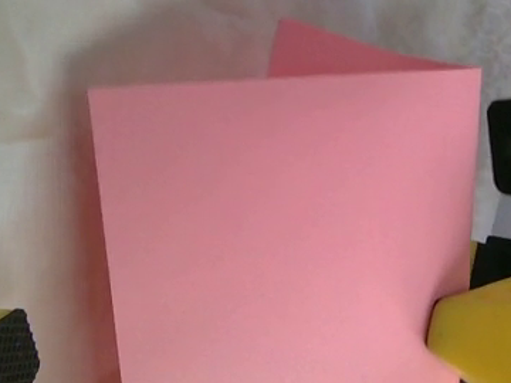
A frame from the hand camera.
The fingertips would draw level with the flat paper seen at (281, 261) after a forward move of 3cm.
